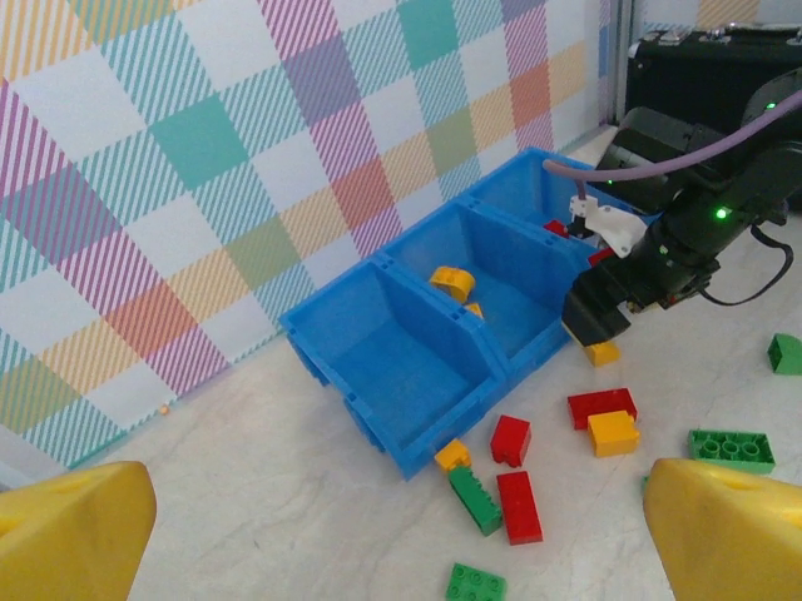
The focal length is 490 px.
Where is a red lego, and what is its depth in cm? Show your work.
Position in the image: (510, 438)
Opposite edges: (504, 461), (517, 418)
Apparent size = sqrt((517 - 504)**2 + (461 - 418)**2) = 45 px
Actual size ~ 4.7 cm
Depth = focal length * actual size / apparent size = 490 * 4.7 / 45 = 51.2 cm
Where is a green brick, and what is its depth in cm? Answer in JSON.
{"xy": [466, 485], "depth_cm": 49.0}
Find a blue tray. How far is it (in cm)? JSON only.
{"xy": [419, 368], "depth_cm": 64.1}
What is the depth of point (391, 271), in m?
0.62
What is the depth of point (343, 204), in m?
0.74
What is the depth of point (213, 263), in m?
0.67
